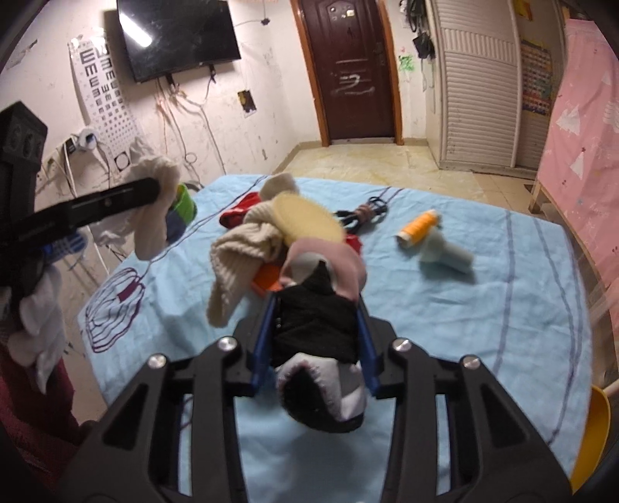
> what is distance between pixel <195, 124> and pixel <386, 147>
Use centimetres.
186.8 cm.
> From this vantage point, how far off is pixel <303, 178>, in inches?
14.0 in.
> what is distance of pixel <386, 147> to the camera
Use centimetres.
227.2 cm.
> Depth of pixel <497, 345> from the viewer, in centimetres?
12.4 cm.
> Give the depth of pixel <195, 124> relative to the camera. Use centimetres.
112.4 cm.
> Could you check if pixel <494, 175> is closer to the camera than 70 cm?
No.
